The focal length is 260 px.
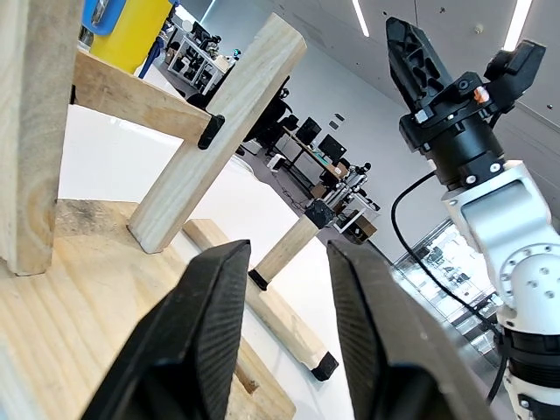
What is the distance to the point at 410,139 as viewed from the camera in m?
0.24

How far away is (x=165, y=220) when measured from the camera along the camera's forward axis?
22.0cm

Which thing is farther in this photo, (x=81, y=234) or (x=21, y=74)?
(x=81, y=234)

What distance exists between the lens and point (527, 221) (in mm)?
199

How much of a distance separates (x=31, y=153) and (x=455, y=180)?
28.3 cm

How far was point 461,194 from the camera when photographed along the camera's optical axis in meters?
0.22

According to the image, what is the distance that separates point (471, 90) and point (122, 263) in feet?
1.00

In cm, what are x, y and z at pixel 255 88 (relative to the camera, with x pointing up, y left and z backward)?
(10.6, 2.2, -20.1)

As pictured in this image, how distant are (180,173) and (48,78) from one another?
11.1 cm

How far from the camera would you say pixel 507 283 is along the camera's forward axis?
206 mm

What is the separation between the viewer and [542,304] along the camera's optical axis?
0.645 ft

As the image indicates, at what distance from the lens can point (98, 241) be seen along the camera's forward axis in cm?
20.2

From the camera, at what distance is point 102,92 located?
0.441 ft

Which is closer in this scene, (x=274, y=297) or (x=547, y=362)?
(x=547, y=362)

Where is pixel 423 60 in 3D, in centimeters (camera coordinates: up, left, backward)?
(14.0, -11.6, -22.1)

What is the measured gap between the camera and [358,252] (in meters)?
0.08

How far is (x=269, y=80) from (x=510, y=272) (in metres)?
0.23

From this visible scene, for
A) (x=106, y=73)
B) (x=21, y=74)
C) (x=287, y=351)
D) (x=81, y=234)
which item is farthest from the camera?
(x=287, y=351)

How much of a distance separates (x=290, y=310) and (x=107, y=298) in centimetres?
19.8

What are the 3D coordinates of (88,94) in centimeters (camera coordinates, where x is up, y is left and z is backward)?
(6.6, 9.6, -13.0)

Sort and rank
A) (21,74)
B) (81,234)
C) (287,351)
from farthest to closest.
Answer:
(287,351), (81,234), (21,74)

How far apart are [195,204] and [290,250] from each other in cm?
11.8
